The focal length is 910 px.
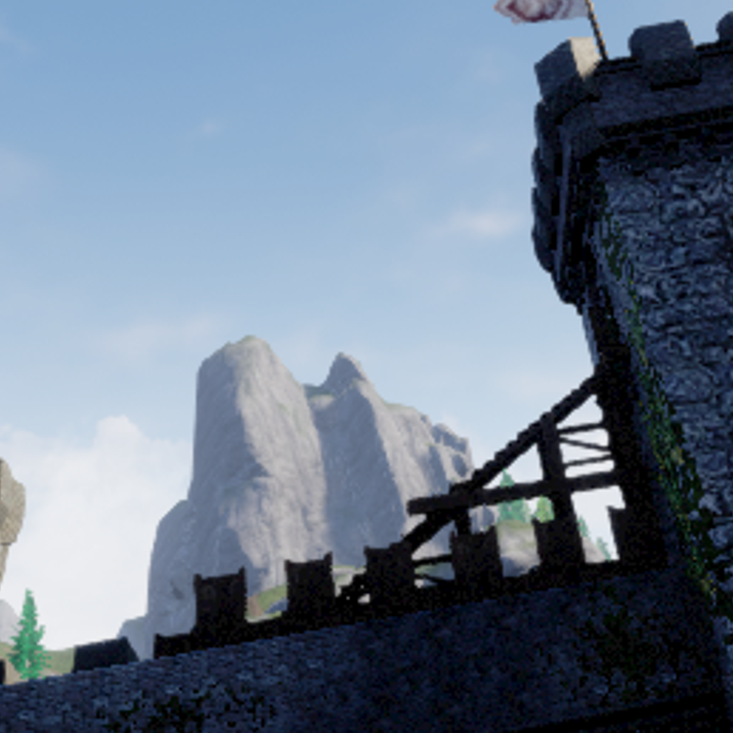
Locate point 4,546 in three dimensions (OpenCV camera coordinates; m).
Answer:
(-11.02, 5.18, 31.28)

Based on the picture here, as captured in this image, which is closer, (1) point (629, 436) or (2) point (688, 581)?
(2) point (688, 581)

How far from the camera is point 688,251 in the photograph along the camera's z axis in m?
21.4

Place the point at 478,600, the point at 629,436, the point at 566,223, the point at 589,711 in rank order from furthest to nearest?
the point at 566,223, the point at 629,436, the point at 478,600, the point at 589,711

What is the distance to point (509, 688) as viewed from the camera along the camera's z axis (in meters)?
20.9

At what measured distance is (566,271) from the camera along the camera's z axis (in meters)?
29.7

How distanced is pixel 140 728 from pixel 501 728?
7.52 meters

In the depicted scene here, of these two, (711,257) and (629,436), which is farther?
(629,436)

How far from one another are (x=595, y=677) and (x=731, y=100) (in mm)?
14175

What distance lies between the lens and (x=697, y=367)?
808 inches

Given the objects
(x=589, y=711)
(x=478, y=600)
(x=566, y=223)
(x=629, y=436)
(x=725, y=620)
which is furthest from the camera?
(x=566, y=223)

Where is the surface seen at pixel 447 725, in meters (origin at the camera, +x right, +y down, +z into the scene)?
(1.87, 7.29, 20.79)

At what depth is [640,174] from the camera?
22.2m

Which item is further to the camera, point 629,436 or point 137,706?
point 629,436

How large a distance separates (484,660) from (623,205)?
36.1ft

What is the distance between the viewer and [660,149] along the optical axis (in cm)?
2238

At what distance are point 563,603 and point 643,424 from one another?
5.11 metres

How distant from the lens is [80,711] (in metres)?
21.5

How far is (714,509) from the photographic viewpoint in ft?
64.2

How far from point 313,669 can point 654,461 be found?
30.7ft

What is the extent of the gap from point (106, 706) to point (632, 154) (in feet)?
56.8

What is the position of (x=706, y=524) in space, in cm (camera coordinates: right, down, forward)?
(731, 321, 1960)

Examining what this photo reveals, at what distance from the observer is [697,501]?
1979 centimetres
